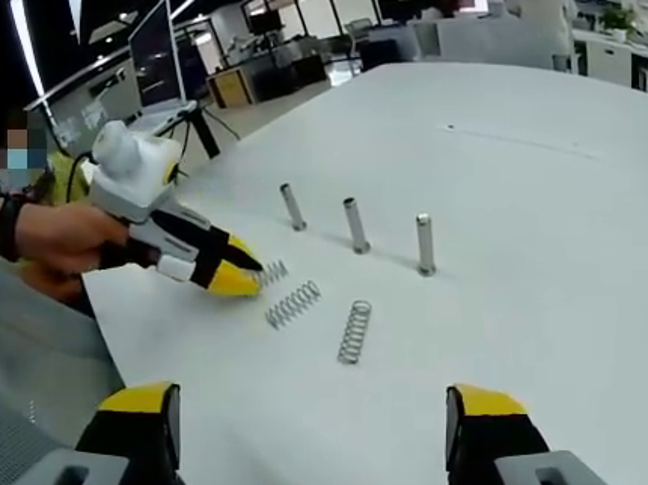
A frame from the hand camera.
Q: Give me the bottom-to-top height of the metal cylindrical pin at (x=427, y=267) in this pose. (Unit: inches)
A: 2.2 inches.
